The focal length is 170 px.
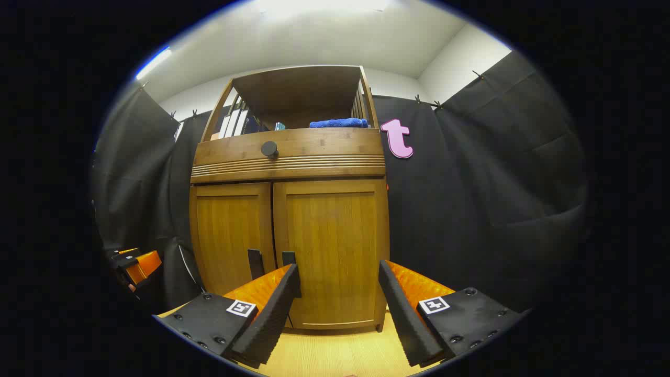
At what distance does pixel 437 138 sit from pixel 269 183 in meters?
1.200

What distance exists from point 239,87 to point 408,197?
3.992 feet

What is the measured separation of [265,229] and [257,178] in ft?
0.498

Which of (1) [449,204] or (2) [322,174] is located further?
(1) [449,204]

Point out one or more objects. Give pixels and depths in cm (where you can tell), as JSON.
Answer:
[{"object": "shoe cabinet", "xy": [291, 230], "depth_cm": 40.6}, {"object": "tabletop", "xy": [335, 356]}]

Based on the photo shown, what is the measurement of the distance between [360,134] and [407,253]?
92.8 cm

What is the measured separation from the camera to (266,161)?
1.346 feet

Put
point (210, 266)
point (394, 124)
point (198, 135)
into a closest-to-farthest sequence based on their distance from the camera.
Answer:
point (210, 266) → point (198, 135) → point (394, 124)

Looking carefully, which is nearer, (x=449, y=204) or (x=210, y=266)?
(x=210, y=266)

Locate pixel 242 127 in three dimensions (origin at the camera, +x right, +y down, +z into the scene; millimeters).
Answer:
(-370, -293, 545)

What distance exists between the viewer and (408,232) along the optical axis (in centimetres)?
100.0

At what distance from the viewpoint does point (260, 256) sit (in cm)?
38.4

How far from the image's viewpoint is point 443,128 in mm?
1022

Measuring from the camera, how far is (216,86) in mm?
1034

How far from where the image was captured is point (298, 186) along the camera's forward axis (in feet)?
1.366

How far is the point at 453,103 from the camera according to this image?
0.903m

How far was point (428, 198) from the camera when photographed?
1023mm

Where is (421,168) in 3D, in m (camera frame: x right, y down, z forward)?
(0.600, -0.193, 1.057)
